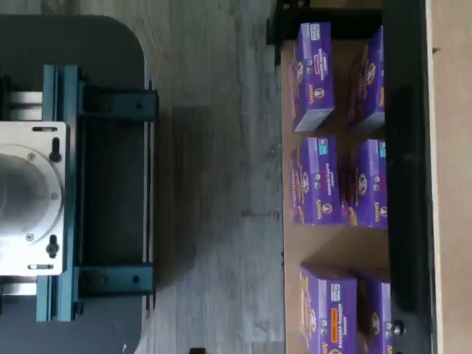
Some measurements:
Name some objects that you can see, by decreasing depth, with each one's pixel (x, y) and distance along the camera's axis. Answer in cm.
- purple snack box: [366, 78]; 77.5 cm
- purple snack box: [374, 296]; 72.3 cm
- purple snack box: [310, 69]; 71.2 cm
- purple snack box: [316, 200]; 69.8 cm
- purple snack box: [370, 208]; 69.7 cm
- purple snack box: [328, 321]; 68.0 cm
- teal metal frame: [67, 98]; 57.5 cm
- metal robot base plate: [33, 155]; 55.1 cm

